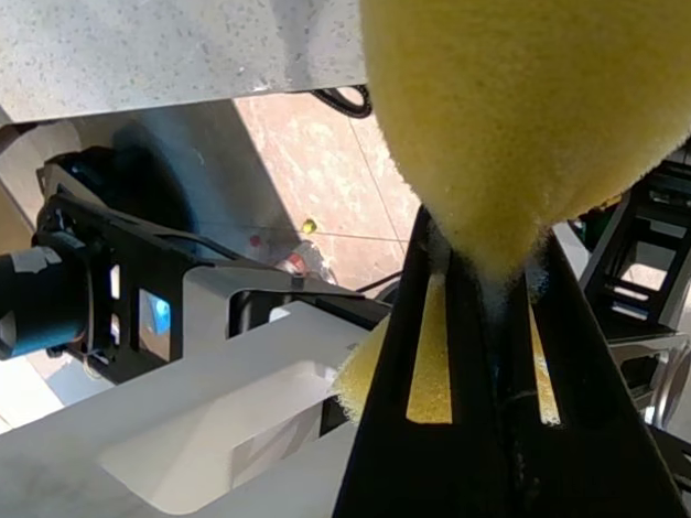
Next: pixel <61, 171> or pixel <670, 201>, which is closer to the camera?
Pixel <670, 201>
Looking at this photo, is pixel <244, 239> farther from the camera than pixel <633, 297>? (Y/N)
Y
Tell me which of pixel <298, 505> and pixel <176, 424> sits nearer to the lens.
Pixel <298, 505>
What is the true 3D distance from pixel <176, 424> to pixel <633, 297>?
Approximately 66.9cm
